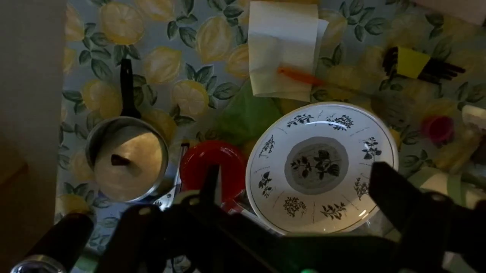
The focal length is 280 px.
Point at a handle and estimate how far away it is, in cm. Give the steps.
Position in the image: (129, 112)
Endpoints: (129, 60), (131, 116)
Span in pixels = √((131 - 129)² + (116 - 60)²) = 56 px
Real span ≈ 10.7 cm
Depth = focal length · real span / span in pixels = 280 · 10.7 / 56 = 53.5 cm
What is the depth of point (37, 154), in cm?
141.8
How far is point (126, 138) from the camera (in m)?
0.557
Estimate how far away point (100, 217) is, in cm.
67.4
